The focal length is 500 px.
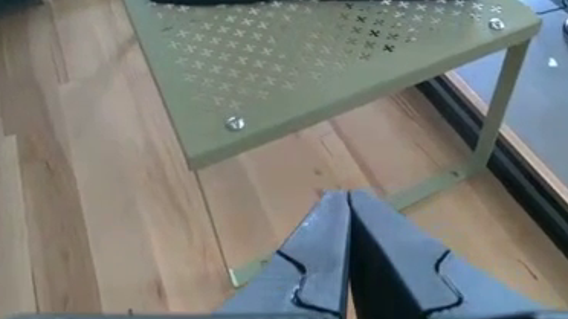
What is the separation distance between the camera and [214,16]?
31.7 centimetres

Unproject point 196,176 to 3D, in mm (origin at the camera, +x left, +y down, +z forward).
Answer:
(74, 13, 425)

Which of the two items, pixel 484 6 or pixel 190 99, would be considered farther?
pixel 484 6

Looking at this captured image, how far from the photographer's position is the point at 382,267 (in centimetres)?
7.5

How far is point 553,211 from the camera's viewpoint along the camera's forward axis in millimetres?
366

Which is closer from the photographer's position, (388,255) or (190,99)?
(388,255)

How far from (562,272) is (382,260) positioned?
34.3 cm

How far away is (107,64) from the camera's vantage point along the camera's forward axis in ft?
1.701

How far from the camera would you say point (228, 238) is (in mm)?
388

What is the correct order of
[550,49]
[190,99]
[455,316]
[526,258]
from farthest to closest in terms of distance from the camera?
1. [550,49]
2. [526,258]
3. [190,99]
4. [455,316]

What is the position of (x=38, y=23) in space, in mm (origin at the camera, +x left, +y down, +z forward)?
(282, -157, 569)

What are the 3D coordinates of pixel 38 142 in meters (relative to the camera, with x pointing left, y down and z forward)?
(0.223, -0.016, 0.459)

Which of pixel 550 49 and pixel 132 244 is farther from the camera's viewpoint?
pixel 550 49

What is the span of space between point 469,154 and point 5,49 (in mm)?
496

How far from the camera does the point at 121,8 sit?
1.890ft

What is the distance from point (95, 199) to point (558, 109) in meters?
1.537

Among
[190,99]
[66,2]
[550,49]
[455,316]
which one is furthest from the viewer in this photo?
[550,49]

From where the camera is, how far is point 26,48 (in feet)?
1.782

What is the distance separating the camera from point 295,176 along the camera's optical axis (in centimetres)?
41.9

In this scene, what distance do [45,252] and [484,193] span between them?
34.9 centimetres

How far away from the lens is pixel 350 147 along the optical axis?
434 millimetres

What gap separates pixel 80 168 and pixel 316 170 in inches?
8.10

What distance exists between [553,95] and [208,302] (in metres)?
1.561
